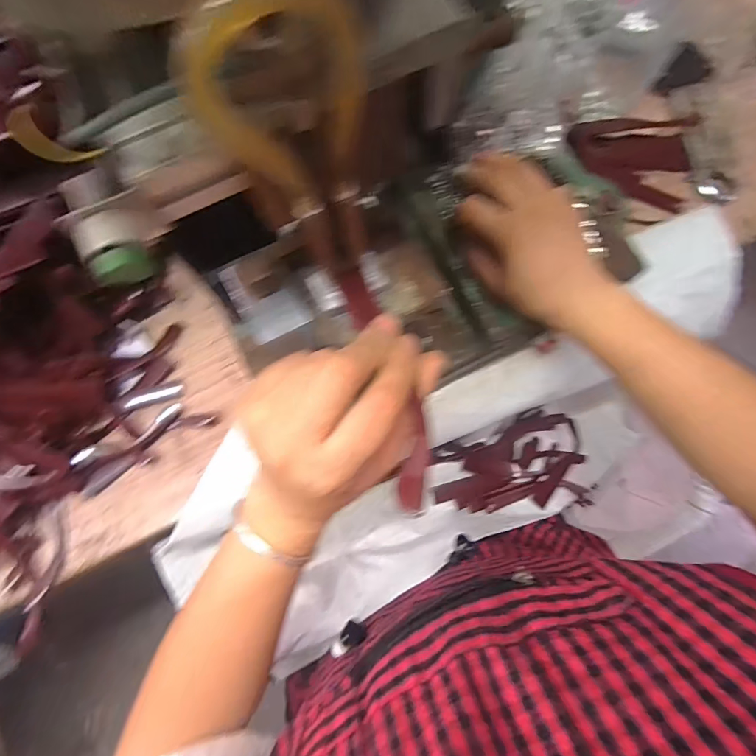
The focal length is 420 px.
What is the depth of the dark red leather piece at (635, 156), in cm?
45.0
